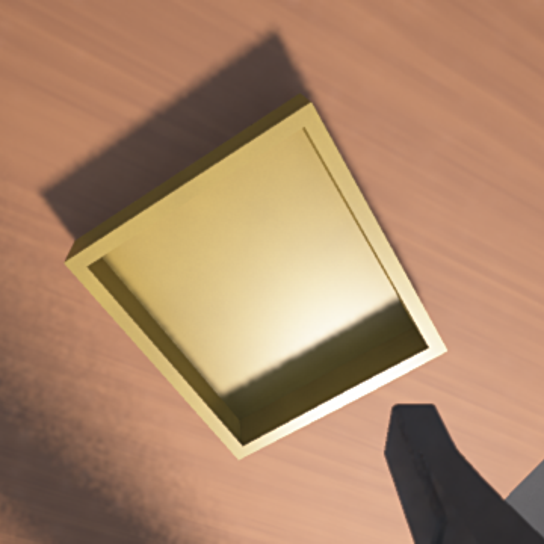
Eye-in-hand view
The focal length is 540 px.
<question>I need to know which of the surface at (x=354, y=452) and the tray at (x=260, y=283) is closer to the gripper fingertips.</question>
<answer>The tray at (x=260, y=283)</answer>
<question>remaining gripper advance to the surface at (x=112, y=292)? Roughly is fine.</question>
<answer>Approximately 0.10 m</answer>
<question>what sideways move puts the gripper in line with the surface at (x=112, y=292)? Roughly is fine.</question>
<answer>0.04 m left</answer>
